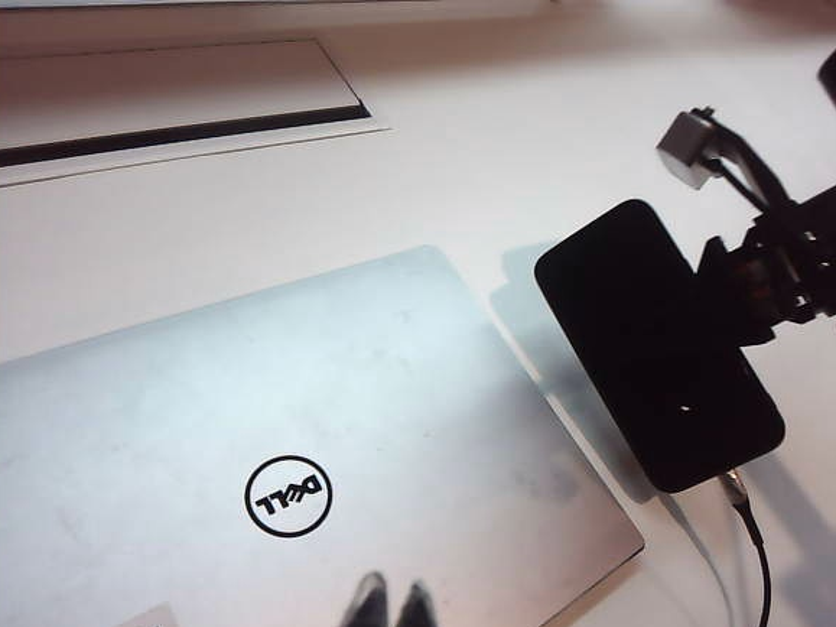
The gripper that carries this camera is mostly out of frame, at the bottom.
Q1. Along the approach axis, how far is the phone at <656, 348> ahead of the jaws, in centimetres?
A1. 26.3 cm.

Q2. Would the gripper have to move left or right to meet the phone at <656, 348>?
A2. Right.

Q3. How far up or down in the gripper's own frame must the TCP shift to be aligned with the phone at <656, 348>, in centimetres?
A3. Down by 10.2 cm.

